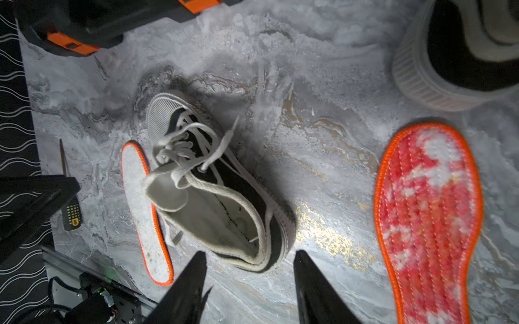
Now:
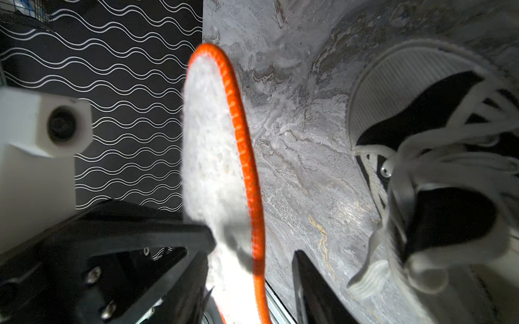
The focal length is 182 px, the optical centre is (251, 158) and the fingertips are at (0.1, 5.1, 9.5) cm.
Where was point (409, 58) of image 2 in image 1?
[160, 102]
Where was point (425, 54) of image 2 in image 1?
[165, 100]
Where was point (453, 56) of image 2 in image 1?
[175, 101]
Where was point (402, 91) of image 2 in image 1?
[163, 119]
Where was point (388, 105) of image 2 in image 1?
[161, 127]
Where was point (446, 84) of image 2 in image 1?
[174, 114]
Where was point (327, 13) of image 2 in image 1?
[132, 73]
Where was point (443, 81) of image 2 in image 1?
[174, 113]
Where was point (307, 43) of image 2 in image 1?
[126, 91]
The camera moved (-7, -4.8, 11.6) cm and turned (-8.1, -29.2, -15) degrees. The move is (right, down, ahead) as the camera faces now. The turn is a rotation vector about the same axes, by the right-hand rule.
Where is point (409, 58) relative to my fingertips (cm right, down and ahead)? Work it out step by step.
Same point in image 1: (160, 102)
Lens distortion: small
Corrected for the turn = (160, 102) rotated by (8.1, 29.2, 15) degrees = (276, 69)
Parallax in x = 276 - 409 = -133 px
Pixels from centre = 276 - 251 = 25 px
Depth = (focal length * move right - pixels from centre * move ahead) / parallax = (182 * (-7) - 25 * 11.6) / (-133) = (-1274 - 290) / (-133) = -1564 / (-133) = 11.8 cm
Right of the camera ~ 10.3 cm
Down from the camera ~ -6.1 cm
Offset = (right, down, depth) - fingertips = (10.3, -6.1, 11.8) - (0.1, 5.1, 9.5) = (10.2, -11.2, 2.3) cm
Between the fingers? no
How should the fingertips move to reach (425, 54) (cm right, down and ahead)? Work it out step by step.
Same point in image 1: (165, 100)
Lens distortion: small
Corrected for the turn = (165, 100) rotated by (8.1, 29.2, 15) degrees = (281, 68)
Parallax in x = 281 - 425 = -144 px
Pixels from centre = 281 - 251 = 30 px
Depth = (focal length * move right - pixels from centre * move ahead) / parallax = (182 * (-7) - 30 * 11.6) / (-144) = (-1274 - 348) / (-144) = -1622 / (-144) = 11.3 cm
Right of the camera ~ 10.9 cm
Down from the camera ~ -6.1 cm
Offset = (right, down, depth) - fingertips = (10.9, -6.1, 11.3) - (0.1, 5.1, 9.5) = (10.8, -11.2, 1.8) cm
Between the fingers? no
